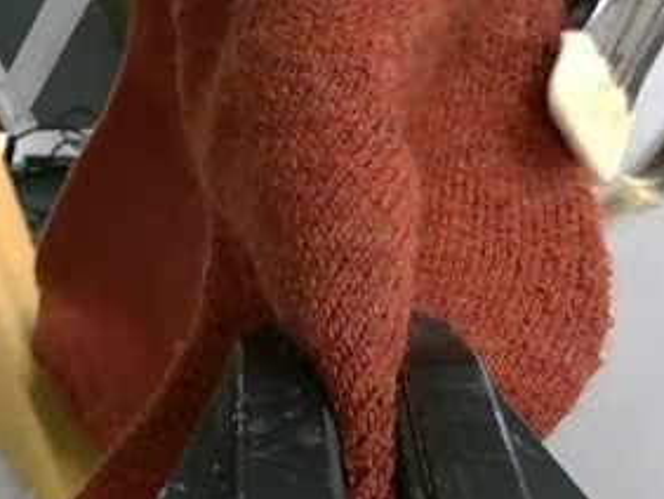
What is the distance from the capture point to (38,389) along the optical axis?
29.5 cm

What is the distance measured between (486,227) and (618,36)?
0.053 m

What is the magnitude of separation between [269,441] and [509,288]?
0.172 ft

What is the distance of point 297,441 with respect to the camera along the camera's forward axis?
0.069m

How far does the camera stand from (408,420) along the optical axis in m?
0.073

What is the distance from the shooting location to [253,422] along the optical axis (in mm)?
70

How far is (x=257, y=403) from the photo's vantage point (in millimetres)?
72

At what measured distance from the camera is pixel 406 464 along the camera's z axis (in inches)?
2.79

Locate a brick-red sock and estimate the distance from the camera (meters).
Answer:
[380,151], 0.086 meters

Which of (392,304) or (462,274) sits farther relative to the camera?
(462,274)

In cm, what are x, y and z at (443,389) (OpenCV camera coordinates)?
(0.9, 1.1, 7.5)

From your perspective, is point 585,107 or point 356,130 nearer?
point 356,130

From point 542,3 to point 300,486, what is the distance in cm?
8.2

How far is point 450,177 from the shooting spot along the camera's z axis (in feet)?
0.376

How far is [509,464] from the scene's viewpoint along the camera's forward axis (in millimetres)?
70

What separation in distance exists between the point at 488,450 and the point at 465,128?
0.056 meters

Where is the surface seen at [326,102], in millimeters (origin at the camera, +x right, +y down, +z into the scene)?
(-1, -14, 86)
